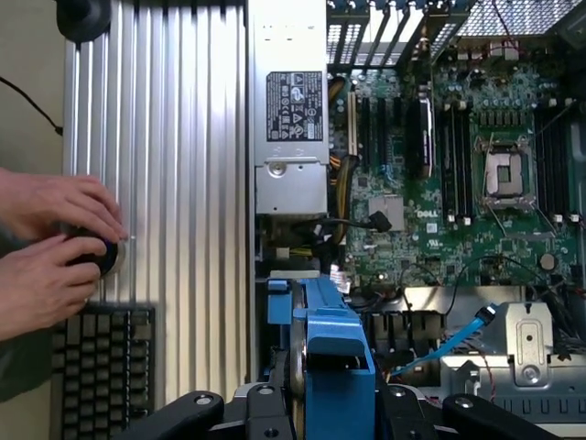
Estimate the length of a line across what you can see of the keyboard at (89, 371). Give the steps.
Real span ≈ 12.4 cm
Endpoints: (52, 371), (153, 371)
Apparent span = 153 - 52 = 101 px
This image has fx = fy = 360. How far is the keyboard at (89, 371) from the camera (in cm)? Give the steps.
Distance = focal length · real span / apparent span = 360 · 12.4 / 101 = 44.2 cm
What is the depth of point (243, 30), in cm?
50.0
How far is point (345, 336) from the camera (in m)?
0.10
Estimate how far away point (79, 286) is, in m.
0.41
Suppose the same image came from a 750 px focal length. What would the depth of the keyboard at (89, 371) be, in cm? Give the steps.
Distance = focal length · real span / apparent span = 750 · 12.4 / 101 = 92.1 cm
